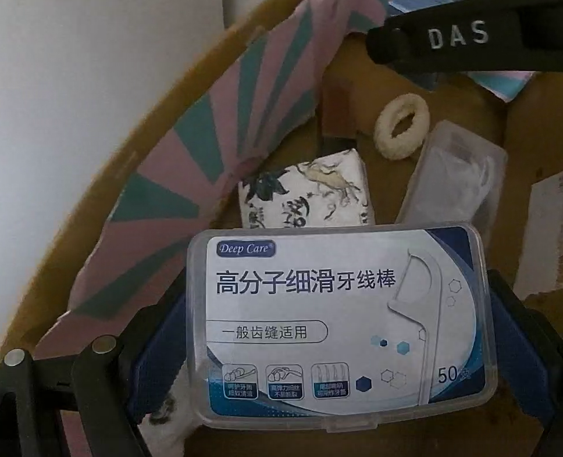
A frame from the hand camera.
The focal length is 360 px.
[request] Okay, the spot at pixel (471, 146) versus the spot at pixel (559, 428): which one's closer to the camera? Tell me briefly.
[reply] The spot at pixel (559, 428), by the look of it.
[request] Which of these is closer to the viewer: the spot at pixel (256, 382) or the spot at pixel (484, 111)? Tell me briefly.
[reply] The closer one is the spot at pixel (256, 382).
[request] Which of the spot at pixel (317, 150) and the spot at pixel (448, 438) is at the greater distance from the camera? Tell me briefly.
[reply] The spot at pixel (317, 150) sits farther back.
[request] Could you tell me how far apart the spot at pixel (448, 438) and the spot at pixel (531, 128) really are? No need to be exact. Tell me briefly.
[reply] approx 0.20 metres
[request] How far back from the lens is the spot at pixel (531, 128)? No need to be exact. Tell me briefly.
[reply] 0.19 metres or so.
